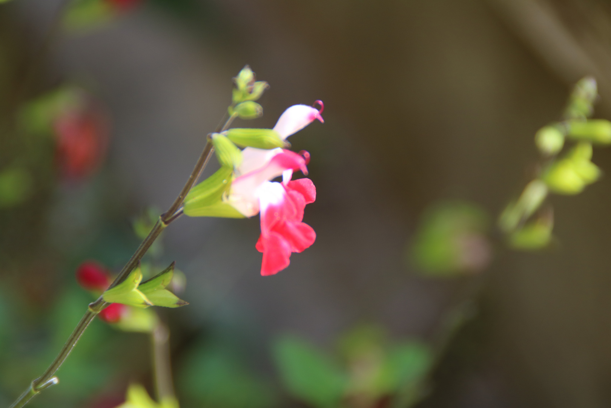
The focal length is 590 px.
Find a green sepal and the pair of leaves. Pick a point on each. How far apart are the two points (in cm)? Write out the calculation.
Green sepal: pixel (214, 211), depth ≈ 8.5 cm
Pair of leaves: pixel (145, 290), depth ≈ 8.3 cm
Gap in the image plane ≈ 1.5 cm
Depth gap = 8.5 - 8.3 = 0.2 cm
Total distance = √(gap in the image plane² + depth gap²) = √(1.5² + 0.2²) = 1.5 cm
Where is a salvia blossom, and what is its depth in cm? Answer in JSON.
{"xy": [275, 194], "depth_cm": 8.6}
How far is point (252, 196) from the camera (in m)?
0.088
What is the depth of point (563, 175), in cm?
12.7
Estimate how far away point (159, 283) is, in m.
0.083
